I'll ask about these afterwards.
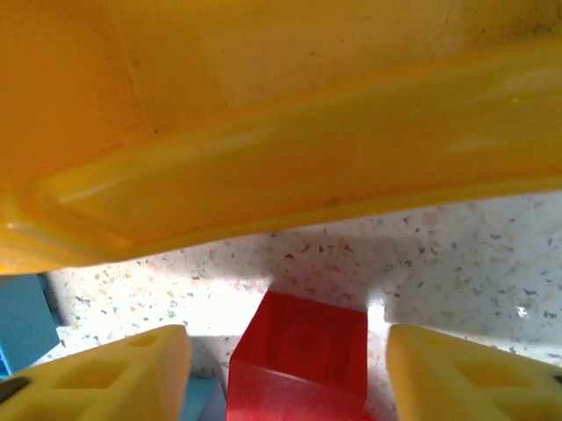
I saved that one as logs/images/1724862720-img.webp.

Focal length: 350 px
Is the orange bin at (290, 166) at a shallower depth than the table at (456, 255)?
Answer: Yes.
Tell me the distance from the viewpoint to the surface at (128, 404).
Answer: The surface at (128, 404) sits about 5.9cm away.
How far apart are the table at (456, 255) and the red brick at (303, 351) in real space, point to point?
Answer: Close to 4.8cm.
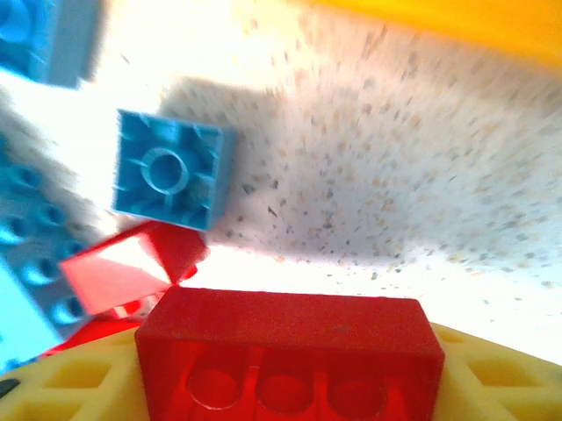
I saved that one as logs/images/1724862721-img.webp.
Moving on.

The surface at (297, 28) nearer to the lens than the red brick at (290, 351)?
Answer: No.
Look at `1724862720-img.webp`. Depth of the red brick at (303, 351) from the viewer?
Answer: Estimated at 8.5cm.
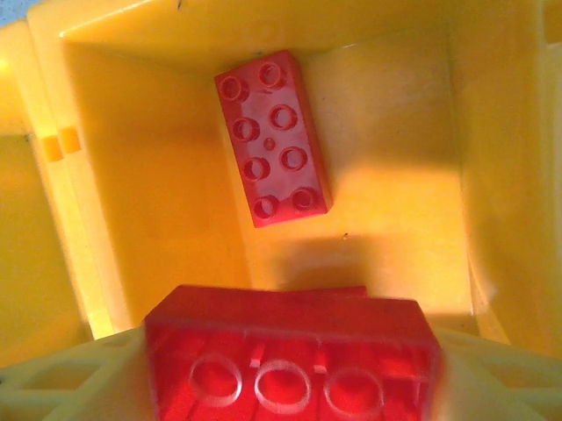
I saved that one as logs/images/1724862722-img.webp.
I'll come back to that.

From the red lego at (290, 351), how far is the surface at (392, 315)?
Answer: Roughly 2.5cm.
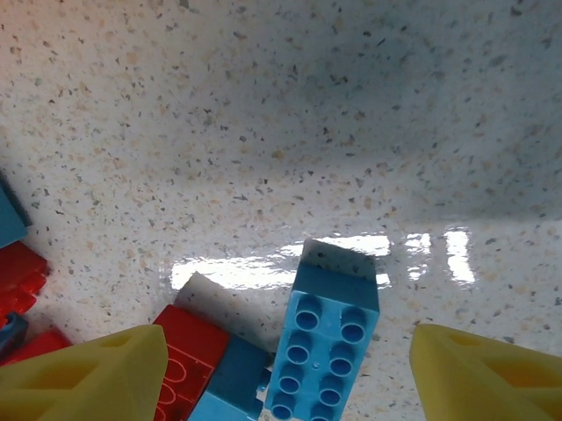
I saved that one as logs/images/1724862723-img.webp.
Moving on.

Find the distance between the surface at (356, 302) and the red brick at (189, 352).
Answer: Best guess: 7.0cm.
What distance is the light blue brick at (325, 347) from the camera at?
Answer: The depth is 12.8cm.
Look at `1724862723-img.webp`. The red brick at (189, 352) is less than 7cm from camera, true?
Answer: No.
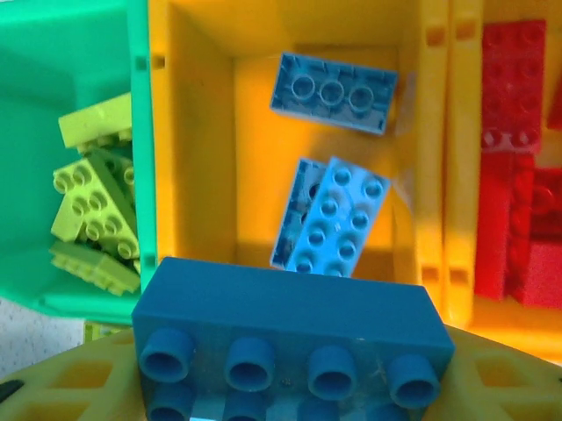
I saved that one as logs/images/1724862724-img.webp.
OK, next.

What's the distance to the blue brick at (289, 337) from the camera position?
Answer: About 6.5cm.
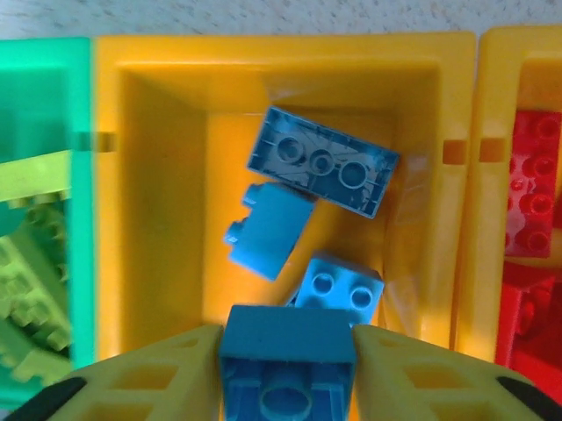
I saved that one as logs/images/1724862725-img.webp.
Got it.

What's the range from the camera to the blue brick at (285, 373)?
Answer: About 7.9cm.
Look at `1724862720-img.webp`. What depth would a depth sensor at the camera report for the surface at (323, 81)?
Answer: It's about 8.4cm away.
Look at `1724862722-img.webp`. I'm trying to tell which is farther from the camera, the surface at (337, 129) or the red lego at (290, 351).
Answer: The surface at (337, 129) is the farther one.
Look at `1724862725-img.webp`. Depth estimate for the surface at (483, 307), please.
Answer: About 10.0cm from the camera.
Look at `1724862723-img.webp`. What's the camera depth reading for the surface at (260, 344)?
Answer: Looks like 15.8cm.
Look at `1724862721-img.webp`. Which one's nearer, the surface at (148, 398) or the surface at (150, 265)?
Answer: The surface at (148, 398) is the nearer one.
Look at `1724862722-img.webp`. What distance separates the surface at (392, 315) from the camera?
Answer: That's 7.9cm.
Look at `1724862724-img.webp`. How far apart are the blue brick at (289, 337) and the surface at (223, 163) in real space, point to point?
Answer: Close to 15.2cm.
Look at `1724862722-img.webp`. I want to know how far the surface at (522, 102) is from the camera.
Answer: Somewhere near 6.7cm.
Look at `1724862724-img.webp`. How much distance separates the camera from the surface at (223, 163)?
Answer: The depth is 20.2cm.
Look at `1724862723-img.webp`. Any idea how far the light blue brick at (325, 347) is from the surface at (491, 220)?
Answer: Around 7.4cm.
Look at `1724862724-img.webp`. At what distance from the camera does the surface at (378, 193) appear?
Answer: 16.6cm.
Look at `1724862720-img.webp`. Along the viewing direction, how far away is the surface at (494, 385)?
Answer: It's about 7.0cm away.
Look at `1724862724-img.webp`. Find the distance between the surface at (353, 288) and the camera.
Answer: Around 7.7cm.
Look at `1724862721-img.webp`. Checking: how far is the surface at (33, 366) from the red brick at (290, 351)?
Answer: About 5.1cm.
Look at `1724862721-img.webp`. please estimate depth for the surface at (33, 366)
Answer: The depth is 6.8cm.
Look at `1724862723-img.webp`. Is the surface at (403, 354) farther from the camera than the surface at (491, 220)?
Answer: Yes.
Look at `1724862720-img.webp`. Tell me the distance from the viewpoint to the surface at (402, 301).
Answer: I'd say 9.8cm.
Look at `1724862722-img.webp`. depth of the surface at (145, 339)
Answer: About 8.0cm from the camera.
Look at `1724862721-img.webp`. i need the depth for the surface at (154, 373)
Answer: 7.1cm or so.
